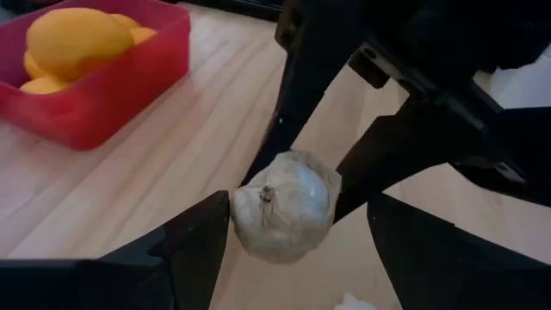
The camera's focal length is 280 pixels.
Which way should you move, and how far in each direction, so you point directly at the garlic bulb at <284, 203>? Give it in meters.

0.008 m to the left / 0.008 m up.

